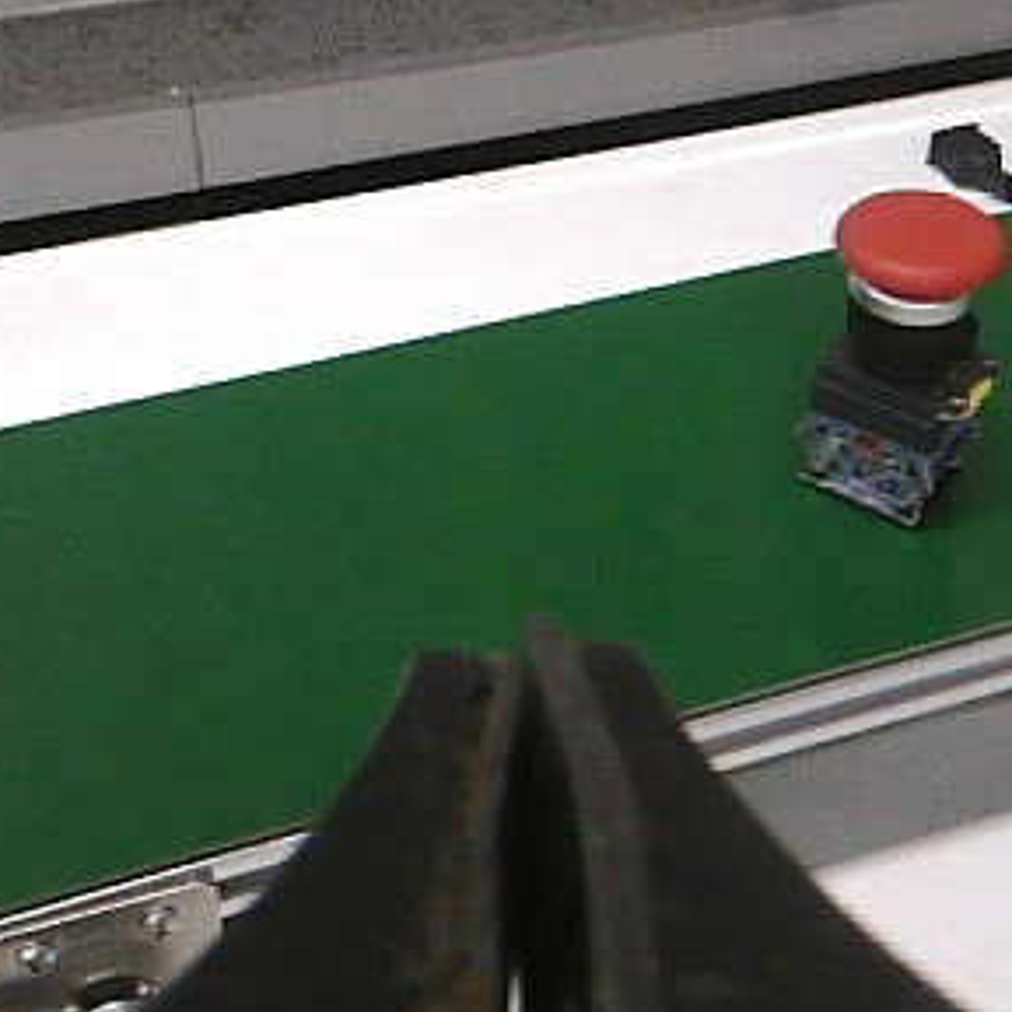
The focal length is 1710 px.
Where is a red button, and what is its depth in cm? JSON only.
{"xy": [915, 243], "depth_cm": 38.3}
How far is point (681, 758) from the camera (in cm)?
10.0
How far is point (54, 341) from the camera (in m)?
0.597
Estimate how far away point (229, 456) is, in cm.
44.9
